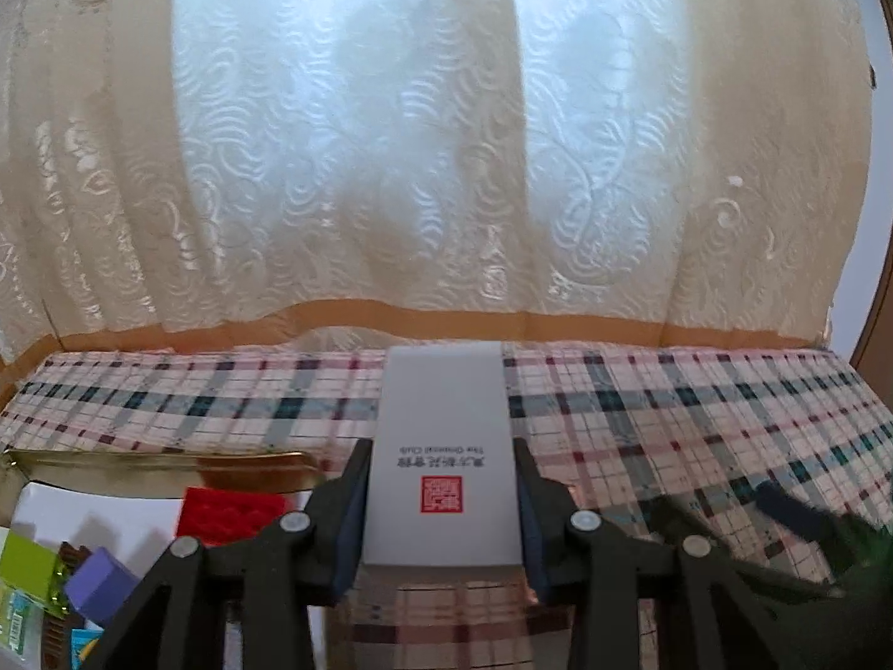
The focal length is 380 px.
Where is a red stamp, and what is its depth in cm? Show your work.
Location: (442, 491)
Opposite edges: (421, 494), (462, 494)
Size in pixels = 462 - 421 = 41 px
Actual size: about 1.1 cm
Distance from the camera = focal length * actual size / size in pixels = 380 * 1.1 / 41 = 10.2 cm
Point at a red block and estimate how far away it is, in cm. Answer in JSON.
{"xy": [213, 516], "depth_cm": 15.9}
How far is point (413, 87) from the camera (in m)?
0.220
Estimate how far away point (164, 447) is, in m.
0.231
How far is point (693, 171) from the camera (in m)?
0.246
